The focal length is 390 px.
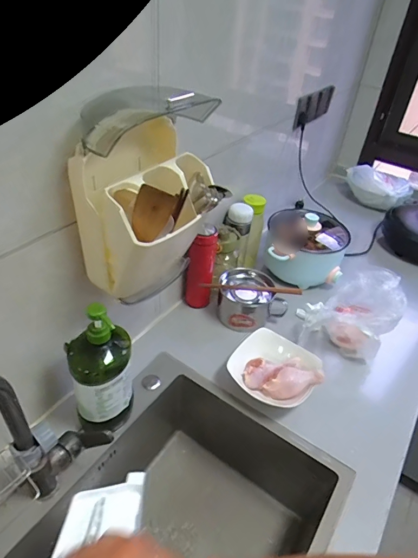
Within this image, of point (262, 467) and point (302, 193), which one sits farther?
point (302, 193)

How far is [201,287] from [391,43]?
1.30 meters

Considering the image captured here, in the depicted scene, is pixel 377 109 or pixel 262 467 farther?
pixel 377 109

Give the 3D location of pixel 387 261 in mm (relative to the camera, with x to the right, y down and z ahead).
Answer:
(614, -61, 1335)

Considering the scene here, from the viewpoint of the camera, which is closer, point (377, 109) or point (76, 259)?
point (76, 259)

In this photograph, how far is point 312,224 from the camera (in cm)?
110.6

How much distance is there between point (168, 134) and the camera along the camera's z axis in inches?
25.77

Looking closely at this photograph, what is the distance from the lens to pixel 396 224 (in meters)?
1.29

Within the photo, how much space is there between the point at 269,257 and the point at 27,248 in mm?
671

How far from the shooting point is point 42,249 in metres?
0.58

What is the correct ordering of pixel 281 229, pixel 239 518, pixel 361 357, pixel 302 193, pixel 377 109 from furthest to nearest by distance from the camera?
pixel 377 109 → pixel 302 193 → pixel 281 229 → pixel 361 357 → pixel 239 518

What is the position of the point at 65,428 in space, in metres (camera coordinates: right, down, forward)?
(-0.257, 0.267, 0.693)

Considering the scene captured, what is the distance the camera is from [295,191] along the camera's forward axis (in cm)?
140.0

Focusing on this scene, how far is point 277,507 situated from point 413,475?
0.90 m

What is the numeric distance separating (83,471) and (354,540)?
0.52 m

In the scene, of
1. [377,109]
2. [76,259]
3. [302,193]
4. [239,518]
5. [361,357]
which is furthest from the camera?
[377,109]

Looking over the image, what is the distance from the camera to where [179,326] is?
97.0cm

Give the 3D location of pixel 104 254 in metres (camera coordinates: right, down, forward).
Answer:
(-0.162, -0.038, 0.603)

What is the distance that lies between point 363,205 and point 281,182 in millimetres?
411

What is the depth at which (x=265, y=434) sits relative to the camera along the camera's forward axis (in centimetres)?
76.1

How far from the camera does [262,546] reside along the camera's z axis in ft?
2.52

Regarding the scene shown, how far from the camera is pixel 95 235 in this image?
0.59 metres

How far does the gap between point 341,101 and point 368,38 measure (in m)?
0.24
